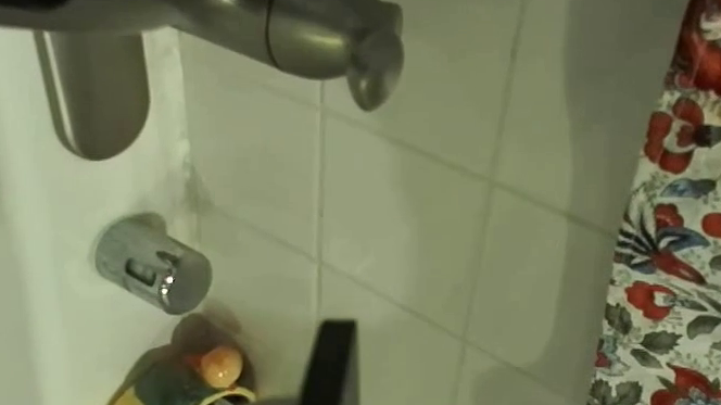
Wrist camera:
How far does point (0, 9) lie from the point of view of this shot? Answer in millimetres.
Roughly 187 millimetres.
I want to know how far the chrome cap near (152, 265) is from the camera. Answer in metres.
Roughly 0.491 metres.
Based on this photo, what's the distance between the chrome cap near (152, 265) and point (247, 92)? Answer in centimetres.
Roughly 11.9 centimetres.
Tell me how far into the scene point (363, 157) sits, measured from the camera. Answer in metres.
Roughly 0.449 metres.
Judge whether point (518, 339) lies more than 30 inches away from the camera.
No.
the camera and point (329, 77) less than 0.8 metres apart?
Yes.
